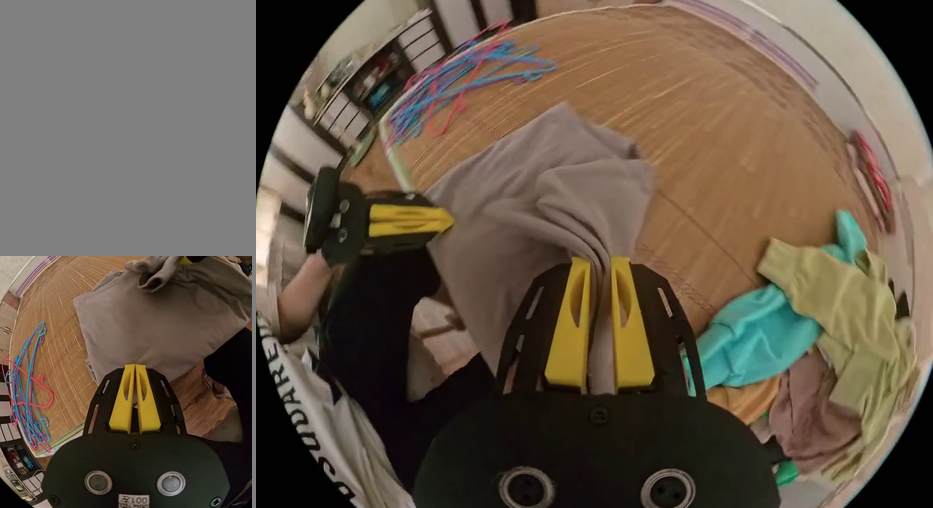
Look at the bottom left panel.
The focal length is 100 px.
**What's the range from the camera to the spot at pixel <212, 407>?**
approximately 594 millimeters

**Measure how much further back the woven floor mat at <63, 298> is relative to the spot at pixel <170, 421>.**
approximately 212 millimeters

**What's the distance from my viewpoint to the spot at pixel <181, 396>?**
approximately 669 millimeters

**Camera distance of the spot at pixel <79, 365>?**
approximately 227 millimeters

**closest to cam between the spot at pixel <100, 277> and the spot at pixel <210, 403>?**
the spot at pixel <100, 277>

